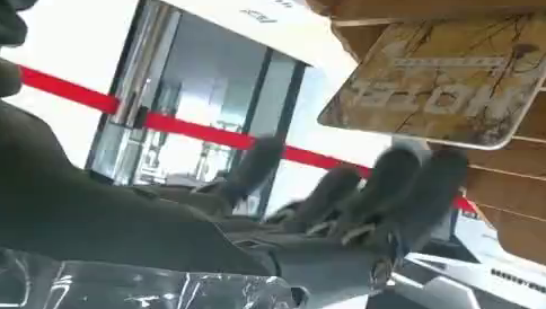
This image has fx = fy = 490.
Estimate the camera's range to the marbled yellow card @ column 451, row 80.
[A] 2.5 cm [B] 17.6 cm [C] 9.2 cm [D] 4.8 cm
[C]
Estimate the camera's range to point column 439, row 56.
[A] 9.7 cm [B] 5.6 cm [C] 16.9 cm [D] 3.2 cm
[A]
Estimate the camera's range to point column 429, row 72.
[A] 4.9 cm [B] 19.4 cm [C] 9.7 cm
[C]
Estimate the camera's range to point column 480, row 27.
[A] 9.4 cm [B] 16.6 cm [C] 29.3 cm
[A]
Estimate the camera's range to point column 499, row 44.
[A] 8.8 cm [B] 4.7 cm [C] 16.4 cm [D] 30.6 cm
[A]
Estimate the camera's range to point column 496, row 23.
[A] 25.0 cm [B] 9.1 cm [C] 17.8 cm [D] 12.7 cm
[B]
